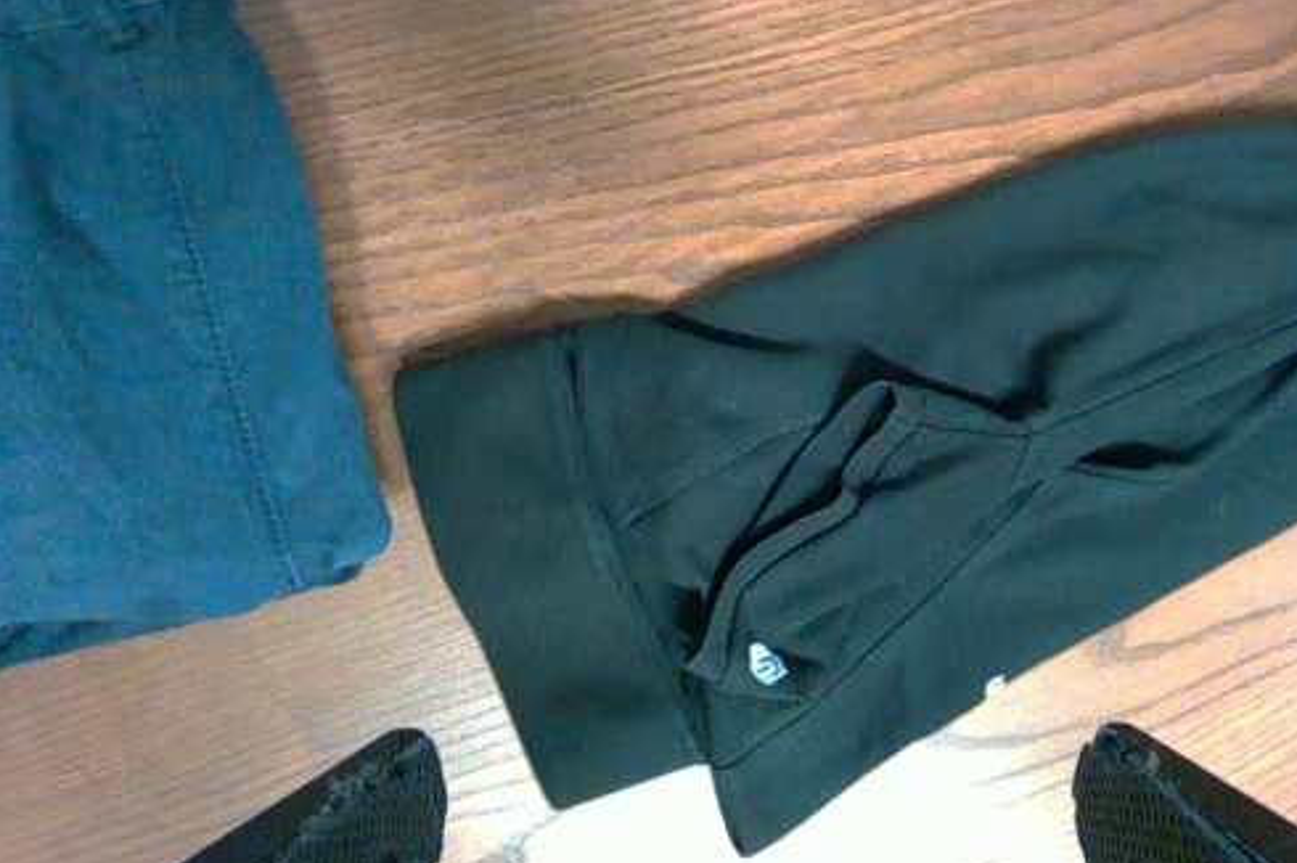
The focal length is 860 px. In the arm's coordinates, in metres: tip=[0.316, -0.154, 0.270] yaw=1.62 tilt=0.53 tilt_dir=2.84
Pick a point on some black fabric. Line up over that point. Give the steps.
Black fabric: at (866, 475)
Spot straight below the gripper: (630, 572)
Gap right in the picture ~ 0.097 m
Gap up in the picture ~ 0.042 m
Picture right, in the arm's axes = (cos(yaw), sin(yaw)) = (cos(1.62), sin(1.62)) = (-0.049, 0.999)
Picture up, in the arm's axes = (-sin(yaw), cos(yaw)) = (-0.999, -0.049)
Move = gap right * picture right + gap up * picture up = 0.097 * (-0.049, 0.999) + 0.042 * (-0.999, -0.049) = (-0.047, 0.095) m
Goal = tip + move = (0.316, -0.154) + (-0.047, 0.095) = (0.269, -0.059) m
Length of the move = sqrt((-0.047)**2 + 0.095**2) = 0.106 m
Lined up before the move (within 0.02 m)? 0.106 >= 0.02, so no
